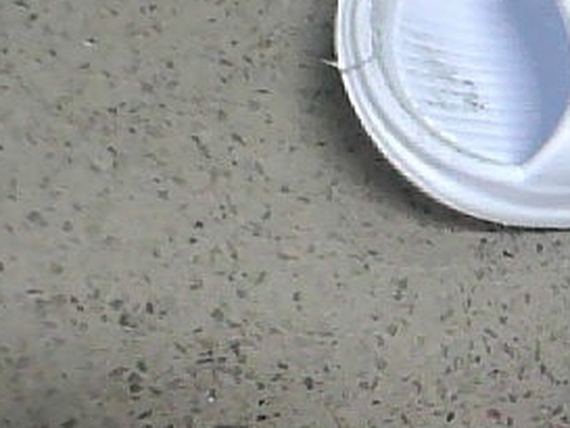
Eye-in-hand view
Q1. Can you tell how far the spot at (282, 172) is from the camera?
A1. 24.9 centimeters

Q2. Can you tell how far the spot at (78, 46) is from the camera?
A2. 25.3 centimeters

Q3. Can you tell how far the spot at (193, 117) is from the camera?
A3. 25.0 centimeters

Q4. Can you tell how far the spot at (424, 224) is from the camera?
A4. 24.9 centimeters

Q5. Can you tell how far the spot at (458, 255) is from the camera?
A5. 24.8 centimeters

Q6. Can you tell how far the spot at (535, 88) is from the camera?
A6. 24.2 centimeters

